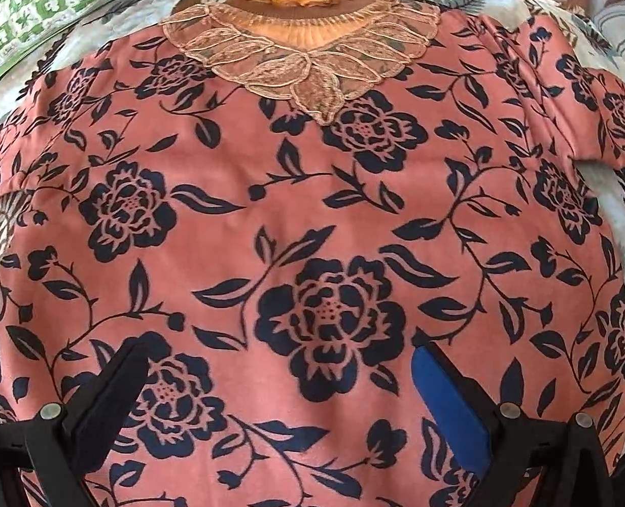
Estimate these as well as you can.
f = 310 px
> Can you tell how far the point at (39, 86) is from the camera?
Around 21.0 cm.
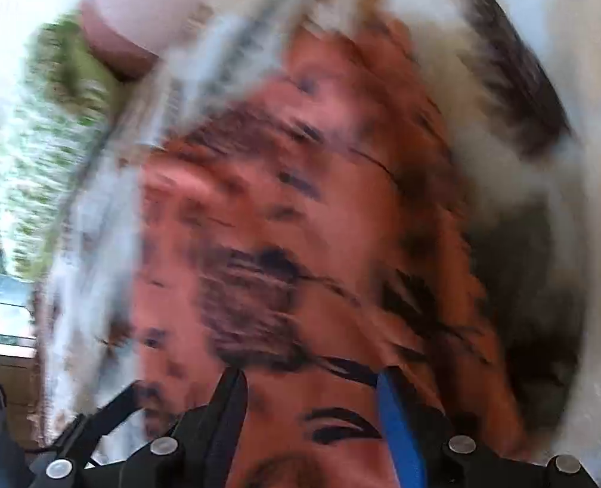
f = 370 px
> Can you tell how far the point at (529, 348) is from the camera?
Around 12.7 cm.
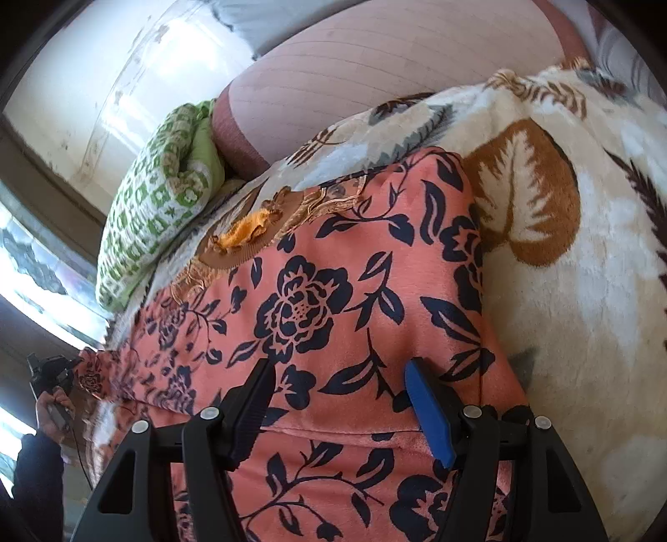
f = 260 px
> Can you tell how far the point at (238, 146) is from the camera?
Around 41.6 cm.
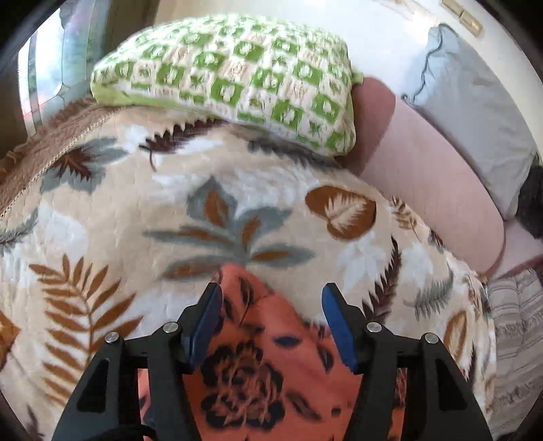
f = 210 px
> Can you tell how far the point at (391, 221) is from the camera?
Around 36.6 cm.
